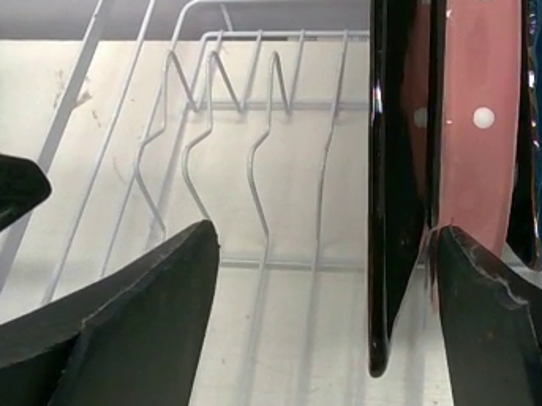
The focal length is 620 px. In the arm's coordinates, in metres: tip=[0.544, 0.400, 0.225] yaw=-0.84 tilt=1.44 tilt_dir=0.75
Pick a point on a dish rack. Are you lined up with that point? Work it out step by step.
Dish rack: pixel (218, 111)
Spot straight below the gripper: (390, 403)
Error right in the picture ≈ -0.109 m
Error up in the picture ≈ 0.186 m
Picture right, in the arm's axes = (cos(yaw), sin(yaw)) = (cos(-0.84), sin(-0.84)) = (0.667, -0.745)
Picture up, in the arm's axes = (-sin(yaw), cos(yaw)) = (0.745, 0.667)
Move = error right × picture right + error up × picture up = -0.109 × (0.667, -0.745) + 0.186 × (0.745, 0.667) = (0.066, 0.205) m
New position = tip + move = (0.544, 0.400) + (0.066, 0.205) = (0.610, 0.605) m
Distance to move = √(0.066² + 0.205²) = 0.215 m
Lined up (within 0.02 m)? 0.215 ≥ 0.02, so no
